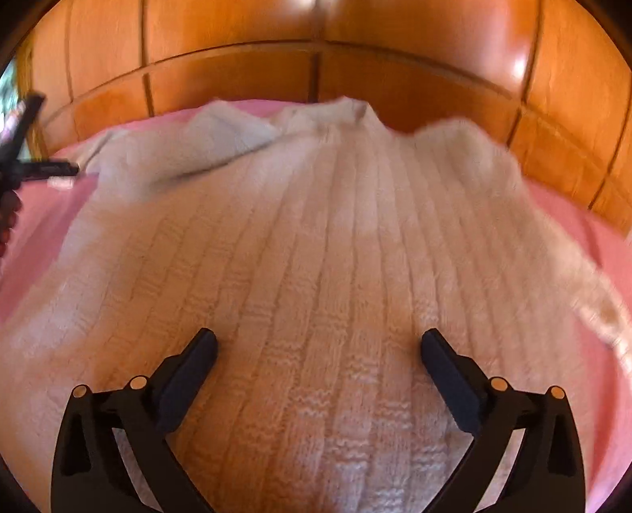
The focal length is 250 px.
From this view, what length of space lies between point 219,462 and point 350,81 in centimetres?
51.3

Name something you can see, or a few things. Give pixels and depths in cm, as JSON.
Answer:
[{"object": "cream ribbed knit sweater", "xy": [318, 256], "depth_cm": 15.1}]

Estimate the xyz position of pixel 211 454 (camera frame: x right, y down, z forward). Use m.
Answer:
(-0.045, 0.085, 0.074)

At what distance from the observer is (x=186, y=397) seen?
7.5cm

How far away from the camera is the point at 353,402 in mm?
95

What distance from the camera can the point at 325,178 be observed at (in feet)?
0.69

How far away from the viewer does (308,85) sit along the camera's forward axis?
387 mm

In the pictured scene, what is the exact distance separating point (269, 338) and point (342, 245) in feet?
0.25

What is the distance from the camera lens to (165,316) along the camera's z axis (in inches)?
4.64

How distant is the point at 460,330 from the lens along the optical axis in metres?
0.12

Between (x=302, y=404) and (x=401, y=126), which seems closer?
(x=302, y=404)

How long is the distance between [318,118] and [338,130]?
0.124 ft

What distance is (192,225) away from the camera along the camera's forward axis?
164 millimetres

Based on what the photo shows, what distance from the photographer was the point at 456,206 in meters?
0.20

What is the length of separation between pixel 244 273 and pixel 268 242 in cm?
2.8

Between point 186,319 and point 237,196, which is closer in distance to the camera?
point 186,319

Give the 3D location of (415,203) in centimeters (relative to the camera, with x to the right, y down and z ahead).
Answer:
(8.5, -4.6, 19.6)

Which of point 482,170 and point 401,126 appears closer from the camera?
point 482,170
